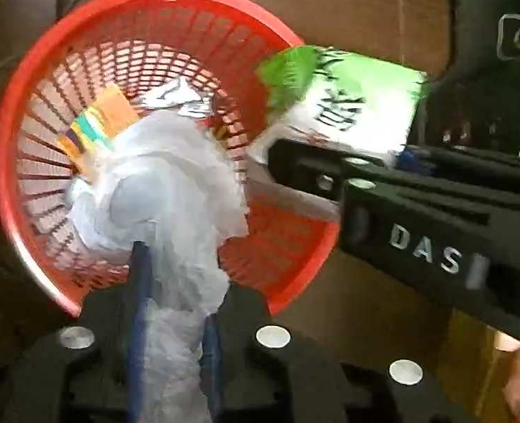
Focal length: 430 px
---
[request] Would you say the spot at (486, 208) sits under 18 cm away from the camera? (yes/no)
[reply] yes
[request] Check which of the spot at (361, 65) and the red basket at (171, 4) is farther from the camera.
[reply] the red basket at (171, 4)
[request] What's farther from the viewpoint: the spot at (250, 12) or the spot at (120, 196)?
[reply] the spot at (250, 12)
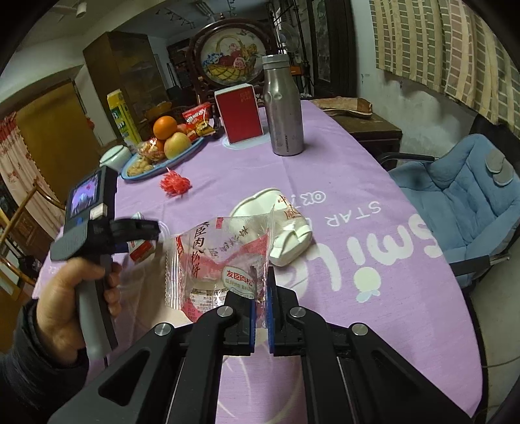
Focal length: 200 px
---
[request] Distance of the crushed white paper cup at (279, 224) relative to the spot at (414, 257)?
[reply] 17.7 cm
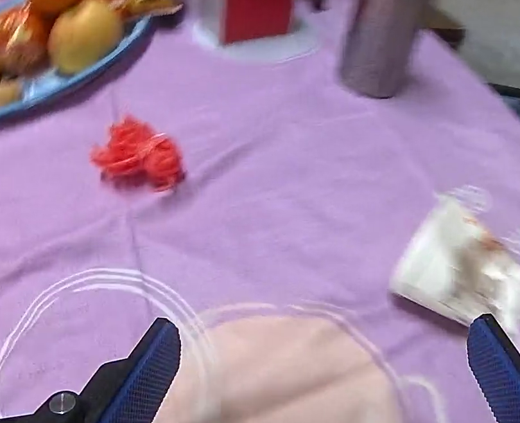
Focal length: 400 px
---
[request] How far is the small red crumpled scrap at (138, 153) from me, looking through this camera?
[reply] 26.4 cm
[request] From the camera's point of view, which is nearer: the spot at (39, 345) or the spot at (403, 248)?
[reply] the spot at (39, 345)
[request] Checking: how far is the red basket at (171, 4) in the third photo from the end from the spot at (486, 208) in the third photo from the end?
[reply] 21.1 cm
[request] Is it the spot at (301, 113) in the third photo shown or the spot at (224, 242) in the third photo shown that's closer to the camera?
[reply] the spot at (224, 242) in the third photo shown
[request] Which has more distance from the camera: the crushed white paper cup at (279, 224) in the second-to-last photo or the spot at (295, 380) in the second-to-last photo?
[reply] the crushed white paper cup at (279, 224) in the second-to-last photo
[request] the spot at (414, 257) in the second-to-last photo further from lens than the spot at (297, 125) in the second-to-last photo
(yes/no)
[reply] no
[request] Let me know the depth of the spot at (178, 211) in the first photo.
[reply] 11.3 cm
